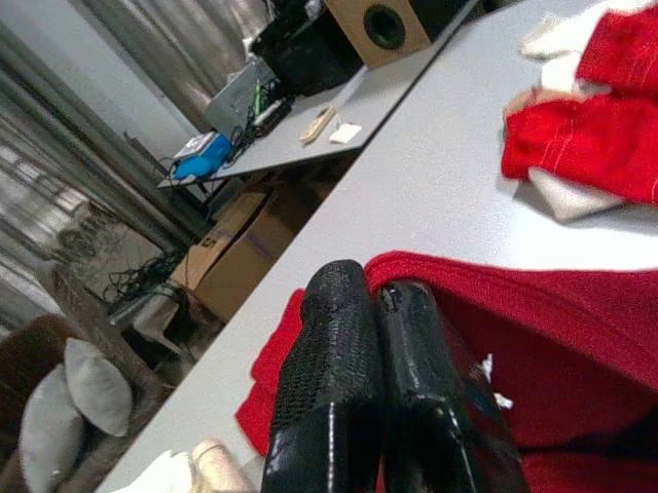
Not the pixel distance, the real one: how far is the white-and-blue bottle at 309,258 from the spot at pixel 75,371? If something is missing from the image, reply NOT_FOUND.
NOT_FOUND

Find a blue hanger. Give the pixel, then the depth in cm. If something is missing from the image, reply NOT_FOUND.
NOT_FOUND

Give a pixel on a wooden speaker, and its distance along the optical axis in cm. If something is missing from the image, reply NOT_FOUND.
380,26, 96.7 centimeters

